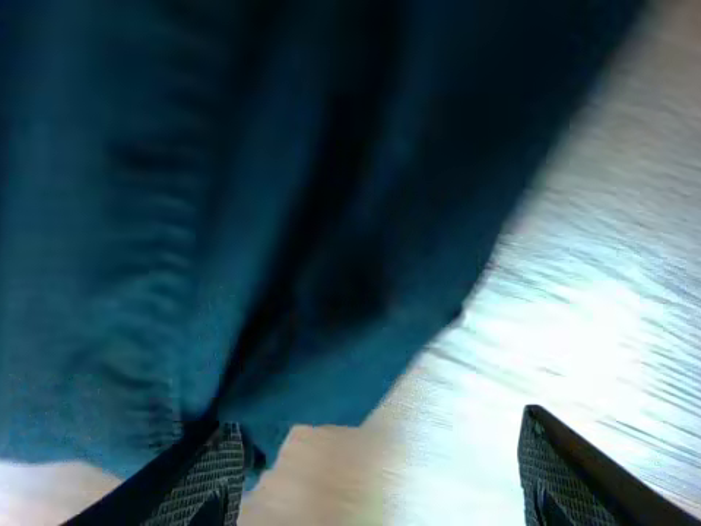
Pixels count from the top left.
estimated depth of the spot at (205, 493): 78 millimeters.
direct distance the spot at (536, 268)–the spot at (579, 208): 18 millimeters.
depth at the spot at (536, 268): 107 millimeters.
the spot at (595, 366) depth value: 124 millimeters.
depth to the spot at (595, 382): 128 millimeters.
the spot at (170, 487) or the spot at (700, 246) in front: The spot at (170, 487).
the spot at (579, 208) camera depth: 96 millimeters.
